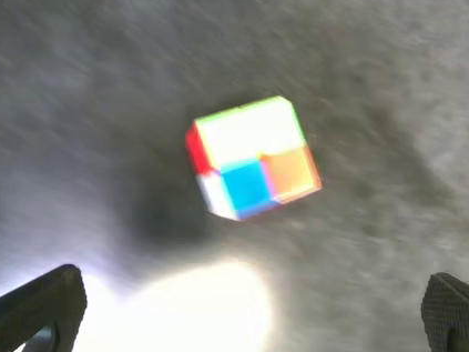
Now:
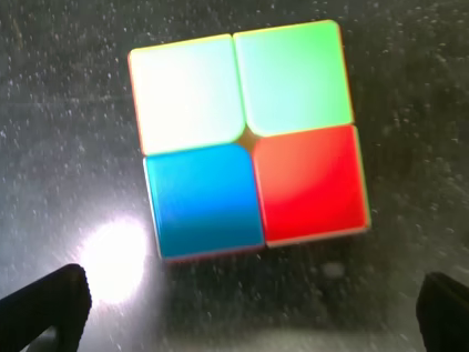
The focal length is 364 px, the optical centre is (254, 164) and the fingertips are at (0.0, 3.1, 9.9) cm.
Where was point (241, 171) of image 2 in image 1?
[261, 173]
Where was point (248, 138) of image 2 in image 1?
[264, 158]
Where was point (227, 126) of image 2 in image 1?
[253, 154]
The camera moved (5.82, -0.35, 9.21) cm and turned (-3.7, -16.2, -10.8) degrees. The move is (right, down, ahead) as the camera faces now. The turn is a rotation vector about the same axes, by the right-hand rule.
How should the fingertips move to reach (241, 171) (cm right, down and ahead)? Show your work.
Same point in image 1: (261, 173)
Lens distortion: small
Without the rotation = (261, 173) rotated by (3.7, 16.2, 10.8) degrees = (367, 161)
Shift in x = 367 - 241 = 126 px
Pixels from centre = 367 - 254 = 113 px
Depth = (focal length * move right - pixels from centre * move ahead) / shift = (364 * 5.82 - 113 * 9.21) / 126 = (2118.48 - 1040.73) / 126 = 1077.75 / 126 = 8.6 cm
Right of the camera = (x - centre x) * depth / focal length = (241 - 254) * 8.6 / 364 = -0.3 cm
Down from the camera = (y - centre y) * depth / focal length = (171 - 164) * 8.6 / 364 = 0.2 cm
From the fingertips = (right, down, depth) - fingertips = (-0.3, 0.2, 8.6) - (0.0, 3.1, 9.9) = (-0.3, -2.9, -1.3) cm
Is that point where the fingertips would close? no
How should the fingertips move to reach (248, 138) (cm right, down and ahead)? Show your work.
Same point in image 1: (264, 158)
Lens distortion: small
Without the rotation = (264, 158) rotated by (3.7, 16.2, 10.8) degrees = (374, 146)
Shift in x = 374 - 248 = 126 px
Pixels from centre = 374 - 254 = 120 px
Depth = (focal length * move right - pixels from centre * move ahead) / shift = (364 * 5.82 - 120 * 9.21) / 126 = (2118.48 - 1105.2) / 126 = 1013.28 / 126 = 8.0 cm
Right of the camera = (x - centre x) * depth / focal length = (248 - 254) * 8.0 / 364 = -0.1 cm
Down from the camera = (y - centre y) * depth / focal length = (138 - 164) * 8.0 / 364 = -0.6 cm
From the fingertips = (right, down, depth) - fingertips = (-0.1, -0.6, 8.0) - (0.0, 3.1, 9.9) = (-0.1, -3.7, -1.9) cm
Is that point where the fingertips would close? no
